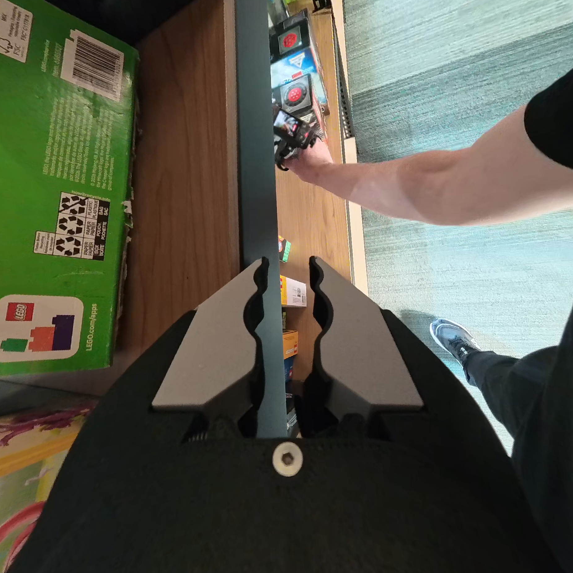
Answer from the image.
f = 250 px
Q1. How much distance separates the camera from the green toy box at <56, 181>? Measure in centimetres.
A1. 13 cm

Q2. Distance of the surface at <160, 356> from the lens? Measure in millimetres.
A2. 76 mm

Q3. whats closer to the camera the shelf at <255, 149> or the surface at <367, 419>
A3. the surface at <367, 419>

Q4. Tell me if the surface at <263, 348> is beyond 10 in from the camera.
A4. nope

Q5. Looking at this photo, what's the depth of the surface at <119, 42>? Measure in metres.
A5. 0.15 m

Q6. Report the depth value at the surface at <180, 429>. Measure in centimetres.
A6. 6 cm

